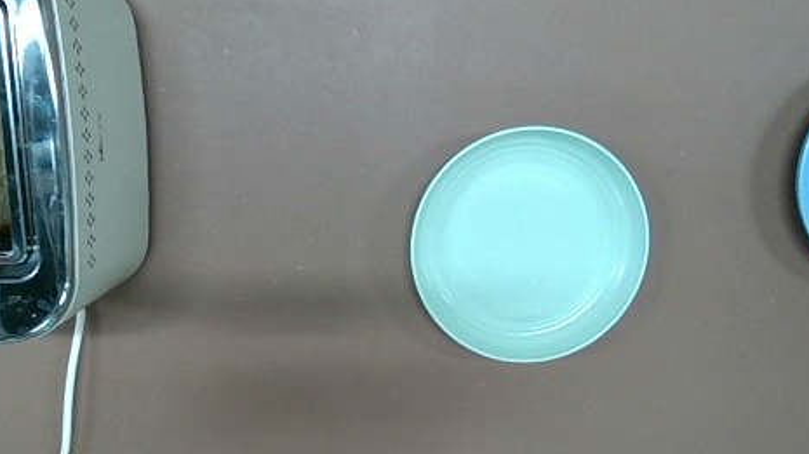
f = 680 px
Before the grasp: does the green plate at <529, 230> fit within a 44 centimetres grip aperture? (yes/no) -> Yes
